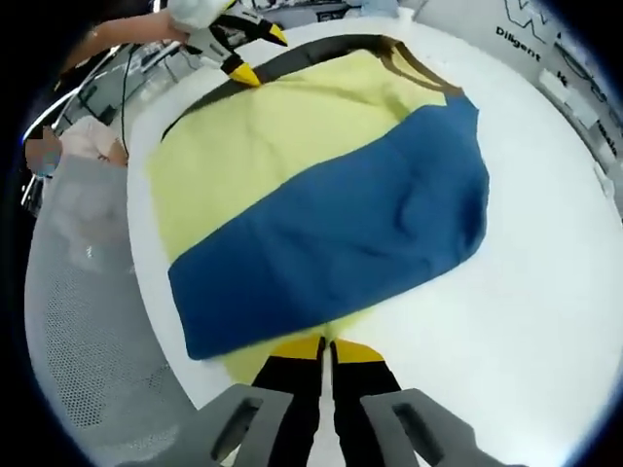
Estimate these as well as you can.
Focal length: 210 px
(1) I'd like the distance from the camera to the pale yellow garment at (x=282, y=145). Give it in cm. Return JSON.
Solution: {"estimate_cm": 17.8}
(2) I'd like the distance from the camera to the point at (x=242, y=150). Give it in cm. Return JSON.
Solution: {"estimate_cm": 18.3}
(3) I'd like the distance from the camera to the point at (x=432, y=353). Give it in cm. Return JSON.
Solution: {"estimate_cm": 11.2}
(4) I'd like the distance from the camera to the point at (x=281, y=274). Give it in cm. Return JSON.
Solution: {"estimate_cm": 13.6}
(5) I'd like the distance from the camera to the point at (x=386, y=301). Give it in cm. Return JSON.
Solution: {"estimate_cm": 12.7}
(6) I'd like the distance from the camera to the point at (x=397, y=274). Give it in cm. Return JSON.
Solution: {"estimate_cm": 12.9}
